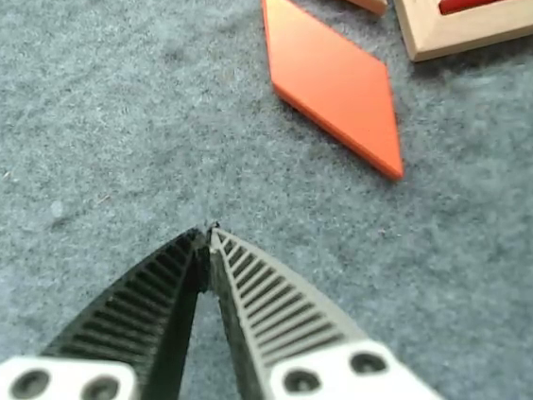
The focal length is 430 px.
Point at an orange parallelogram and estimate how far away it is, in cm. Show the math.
Pixel: (333, 78)
Edge pixels: (305, 116), (356, 46)
Apparent size = √((356 - 305)² + (116 - 46)²) = 87 px
Real size ≈ 2.6 cm
Depth = focal length × real size / apparent size = 430 × 2.6 / 87 = 12.9 cm
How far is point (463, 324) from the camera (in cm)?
12.5
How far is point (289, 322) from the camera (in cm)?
8.7
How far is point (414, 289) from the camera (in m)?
0.128
